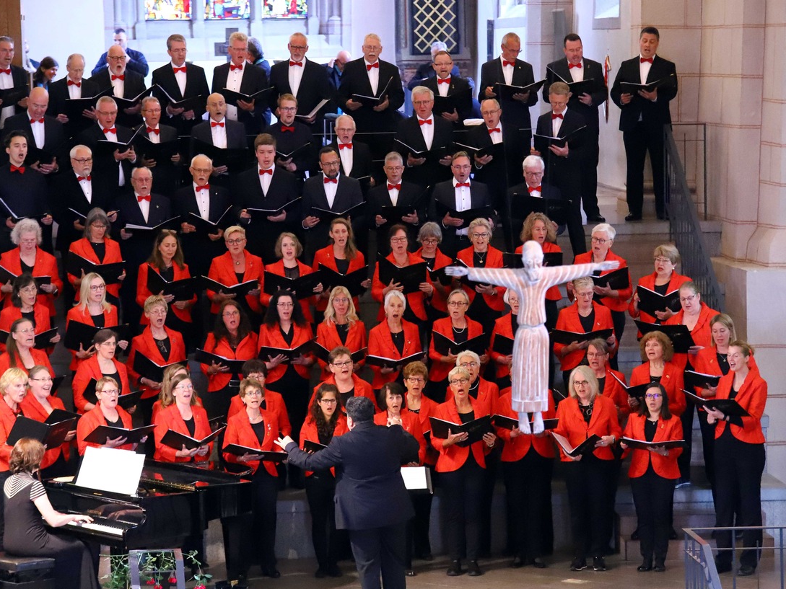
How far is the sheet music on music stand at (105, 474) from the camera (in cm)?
1528.1
